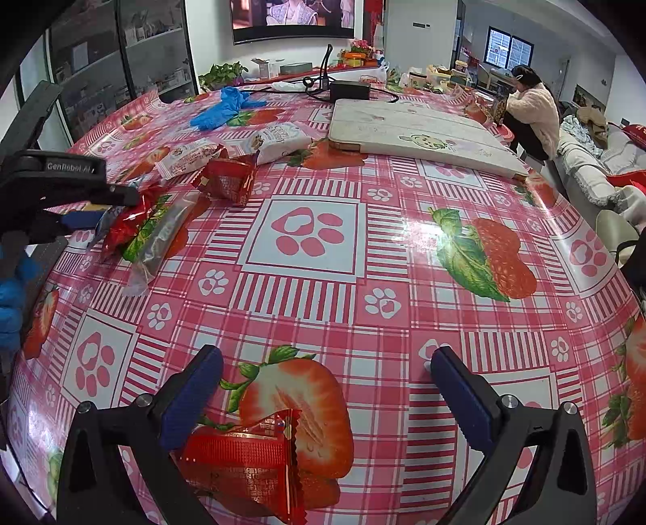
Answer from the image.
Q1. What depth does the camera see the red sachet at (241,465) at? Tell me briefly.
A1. The z-distance from the camera to the red sachet at (241,465) is 63mm.

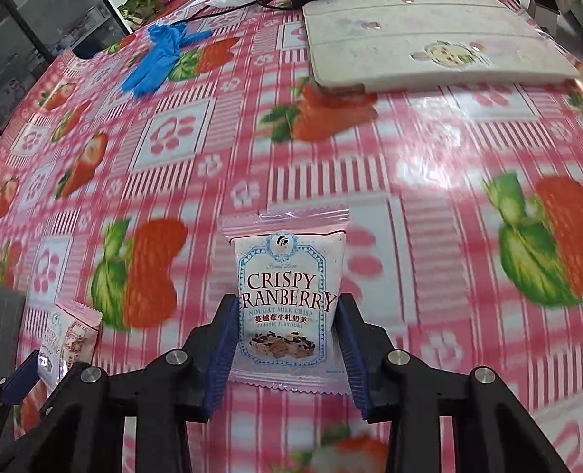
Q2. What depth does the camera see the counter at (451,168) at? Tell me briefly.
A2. The z-distance from the camera to the counter at (451,168) is 143mm.

